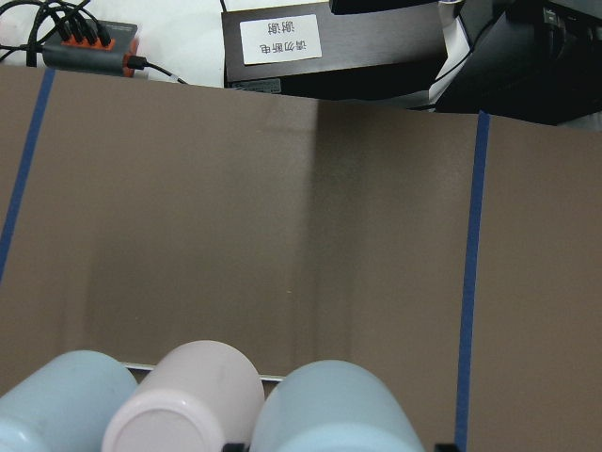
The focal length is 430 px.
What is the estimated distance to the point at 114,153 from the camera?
39.0 centimetres

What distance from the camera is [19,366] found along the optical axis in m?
0.356

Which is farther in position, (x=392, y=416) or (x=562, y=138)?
(x=562, y=138)

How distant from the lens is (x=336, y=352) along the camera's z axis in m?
0.359

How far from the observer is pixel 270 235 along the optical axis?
0.377 meters

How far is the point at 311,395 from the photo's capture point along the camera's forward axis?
0.166 m

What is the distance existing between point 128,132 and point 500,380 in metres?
0.385

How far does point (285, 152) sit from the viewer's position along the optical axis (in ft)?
1.284

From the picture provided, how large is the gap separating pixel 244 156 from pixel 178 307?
0.143 metres

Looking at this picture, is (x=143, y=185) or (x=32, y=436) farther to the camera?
(x=143, y=185)

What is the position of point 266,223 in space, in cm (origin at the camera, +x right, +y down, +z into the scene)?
(-3.1, -0.1, 37.9)

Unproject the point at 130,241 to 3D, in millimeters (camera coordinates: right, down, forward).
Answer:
(-148, 15, 376)

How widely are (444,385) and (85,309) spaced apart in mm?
304

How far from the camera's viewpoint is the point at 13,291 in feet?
1.205

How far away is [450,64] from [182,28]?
0.324m

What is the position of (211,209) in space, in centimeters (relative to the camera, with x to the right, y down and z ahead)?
(-8.0, -1.3, 38.1)

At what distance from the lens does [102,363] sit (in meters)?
0.265

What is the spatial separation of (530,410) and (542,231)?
0.489ft

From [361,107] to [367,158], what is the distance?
0.160ft

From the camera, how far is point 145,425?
195mm

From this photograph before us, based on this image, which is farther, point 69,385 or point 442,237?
point 442,237

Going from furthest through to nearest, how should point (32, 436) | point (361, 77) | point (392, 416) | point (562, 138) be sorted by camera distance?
1. point (361, 77)
2. point (562, 138)
3. point (32, 436)
4. point (392, 416)

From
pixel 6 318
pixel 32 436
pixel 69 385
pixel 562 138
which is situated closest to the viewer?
pixel 32 436
